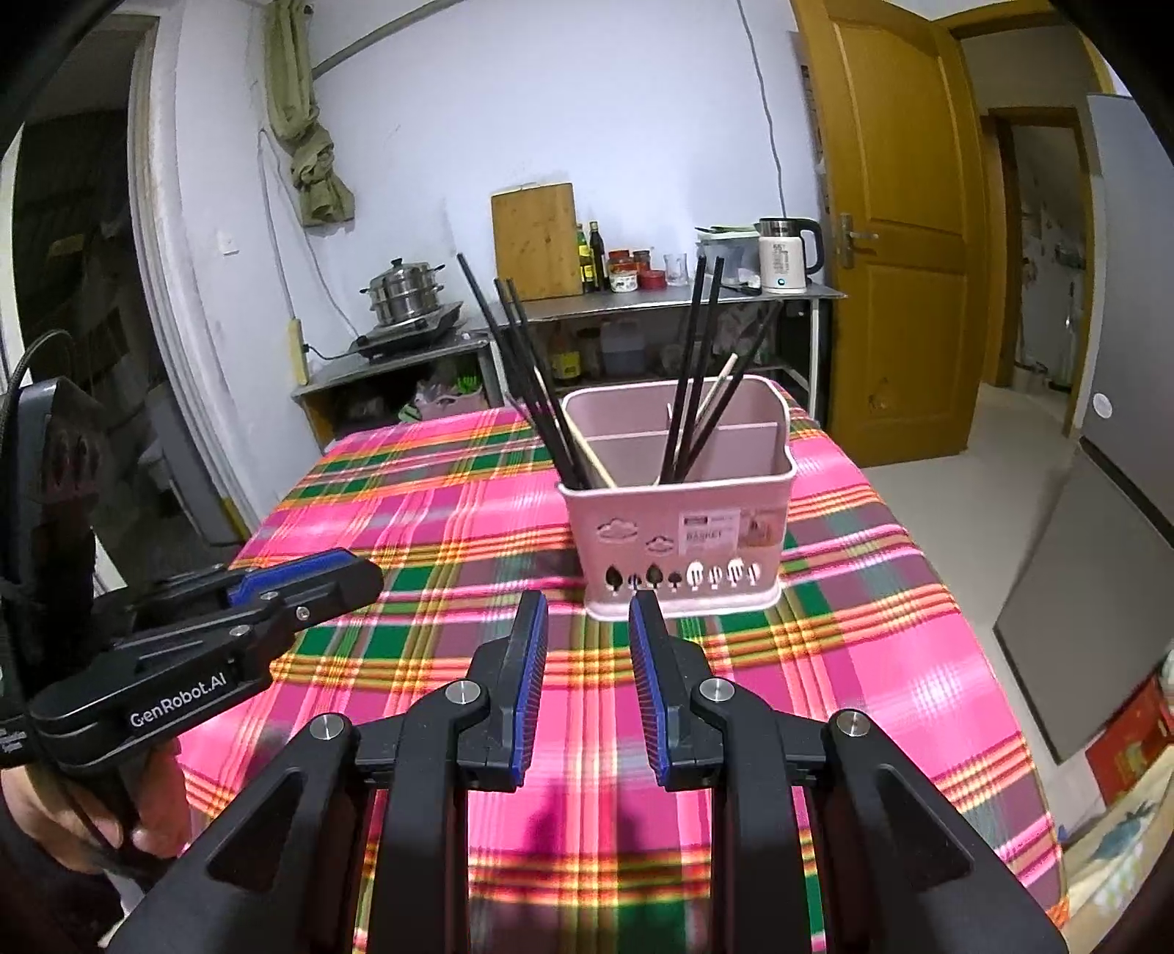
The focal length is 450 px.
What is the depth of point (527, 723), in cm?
7.9
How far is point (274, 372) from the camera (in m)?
1.211
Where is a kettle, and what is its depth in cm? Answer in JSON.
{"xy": [784, 266], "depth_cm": 112.0}
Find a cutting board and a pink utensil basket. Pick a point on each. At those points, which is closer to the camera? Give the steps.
Cutting board: pixel (536, 240), depth ≈ 146.1 cm
Pink utensil basket: pixel (703, 541), depth ≈ 28.0 cm
Comparison: 28.0 < 146.1
Closer: pink utensil basket
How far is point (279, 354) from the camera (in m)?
1.223
